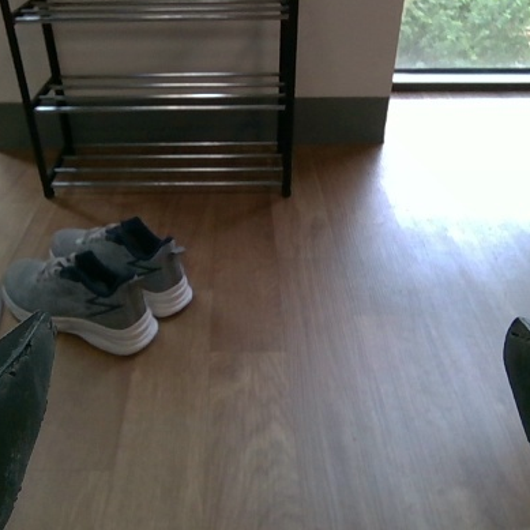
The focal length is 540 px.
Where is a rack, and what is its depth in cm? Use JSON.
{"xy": [245, 161], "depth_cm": 123.7}
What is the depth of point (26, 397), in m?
0.086
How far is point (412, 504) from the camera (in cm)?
59.0
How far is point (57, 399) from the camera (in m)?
0.708
